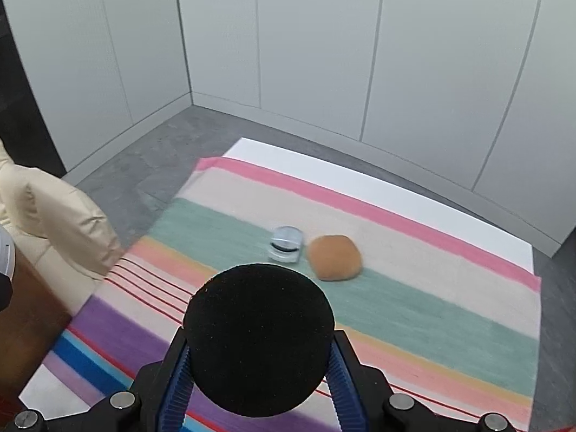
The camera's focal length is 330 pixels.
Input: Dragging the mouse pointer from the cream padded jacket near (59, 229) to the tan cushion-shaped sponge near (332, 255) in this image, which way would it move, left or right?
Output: right
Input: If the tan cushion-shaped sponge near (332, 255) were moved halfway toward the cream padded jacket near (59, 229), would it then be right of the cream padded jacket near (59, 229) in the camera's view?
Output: yes
